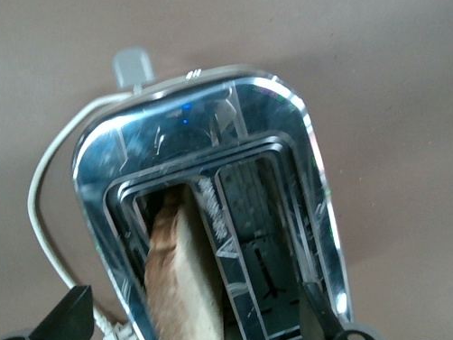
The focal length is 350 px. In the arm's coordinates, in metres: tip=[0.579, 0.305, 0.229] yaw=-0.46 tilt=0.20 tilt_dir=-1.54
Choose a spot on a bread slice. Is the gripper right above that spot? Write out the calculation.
Bread slice: at (184, 286)
Spot straight below the gripper: (193, 213)
Error right in the image ≈ -0.008 m
Error up in the image ≈ -0.017 m
Image right, in the arm's axes = (cos(yaw), sin(yaw)) = (cos(-0.46), sin(-0.46)) = (0.896, -0.444)
Image up, in the arm's axes = (-sin(yaw), cos(yaw)) = (0.444, 0.896)
Move = error right × image right + error up × image up = -0.008 × (0.896, -0.444) + (-0.017) × (0.444, 0.896) = (-0.015, -0.012) m
Goal = tip + move = (0.579, 0.305) + (-0.015, -0.012) = (0.564, 0.293) m
Length of the move = √((-0.015)² + (-0.012)²) = 0.019 m
Lined up (within 0.02 m)? 0.019 < 0.02, so yes
